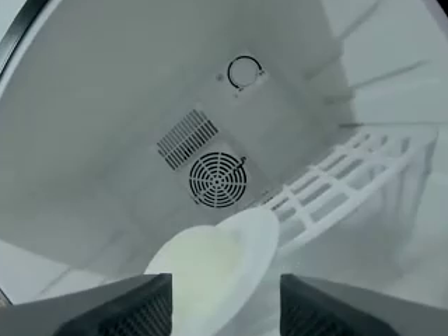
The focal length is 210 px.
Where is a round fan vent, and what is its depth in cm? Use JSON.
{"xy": [217, 177], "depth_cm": 29.2}
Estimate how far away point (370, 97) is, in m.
0.147
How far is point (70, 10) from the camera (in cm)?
8.7
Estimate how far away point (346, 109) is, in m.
0.197
